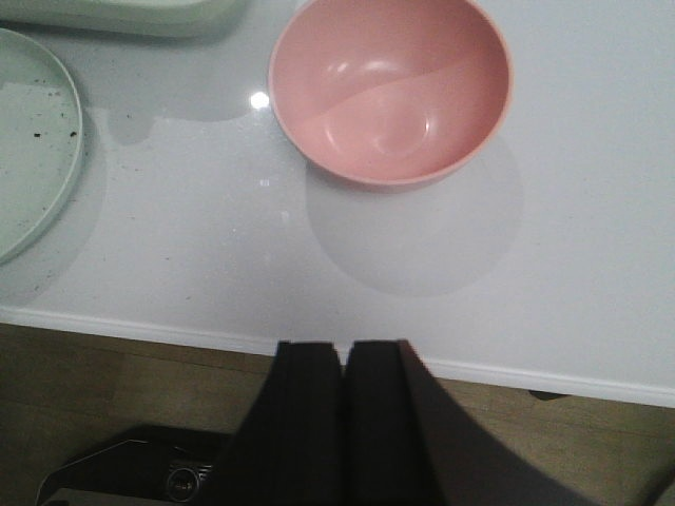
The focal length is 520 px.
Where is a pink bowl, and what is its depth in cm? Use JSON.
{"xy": [390, 90], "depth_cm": 33.7}
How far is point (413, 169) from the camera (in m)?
0.320
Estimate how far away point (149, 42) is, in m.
0.376
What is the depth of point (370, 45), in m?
0.336
